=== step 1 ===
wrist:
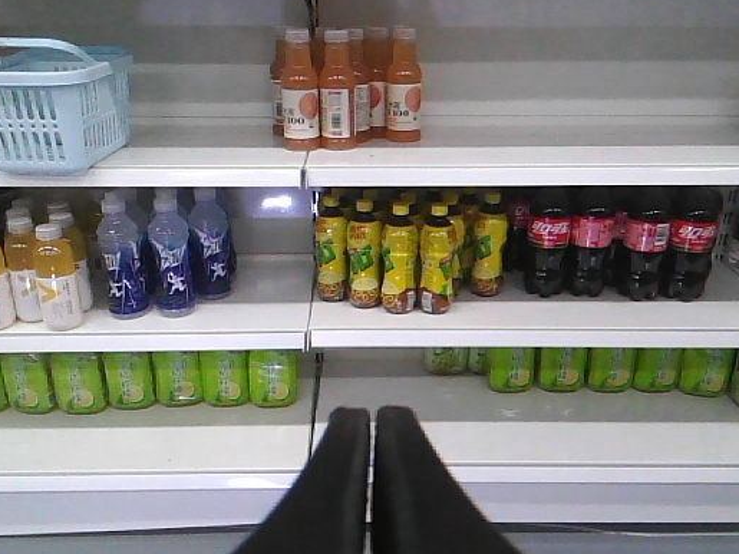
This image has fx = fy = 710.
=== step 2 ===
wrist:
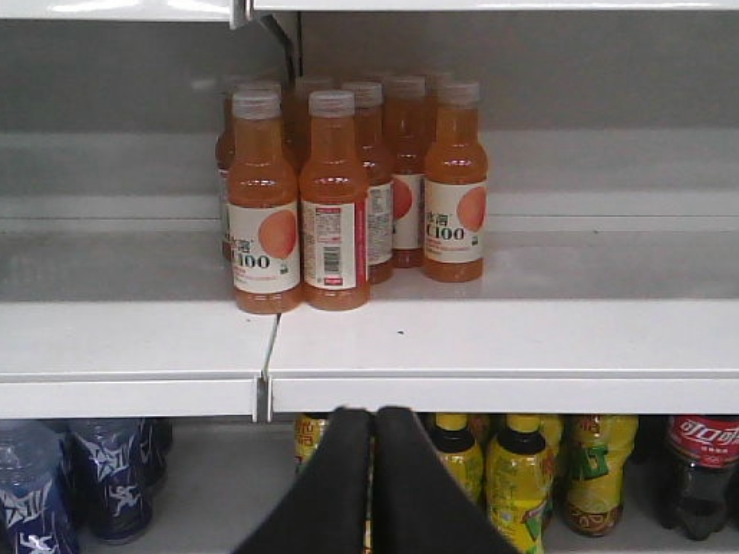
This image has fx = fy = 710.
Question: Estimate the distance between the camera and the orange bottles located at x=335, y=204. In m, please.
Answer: 0.63 meters

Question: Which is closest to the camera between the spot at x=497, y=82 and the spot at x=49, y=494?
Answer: the spot at x=49, y=494

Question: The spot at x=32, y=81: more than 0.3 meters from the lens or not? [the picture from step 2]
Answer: yes

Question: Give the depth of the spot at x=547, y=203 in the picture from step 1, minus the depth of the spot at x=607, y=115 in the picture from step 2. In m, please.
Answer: 0.51 meters

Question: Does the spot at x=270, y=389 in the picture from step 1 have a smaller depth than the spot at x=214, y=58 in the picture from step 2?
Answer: no

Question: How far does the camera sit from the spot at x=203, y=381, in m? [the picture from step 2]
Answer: 0.56 meters

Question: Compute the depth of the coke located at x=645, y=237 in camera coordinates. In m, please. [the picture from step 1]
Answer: 1.32 meters

